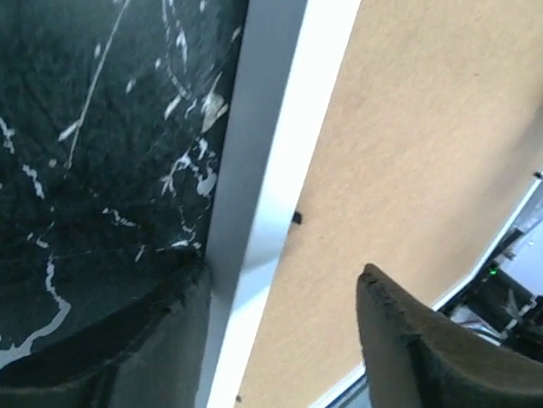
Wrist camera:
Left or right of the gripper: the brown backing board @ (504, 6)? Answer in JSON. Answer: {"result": "right"}
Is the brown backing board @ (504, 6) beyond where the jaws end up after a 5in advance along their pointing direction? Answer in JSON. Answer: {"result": false}
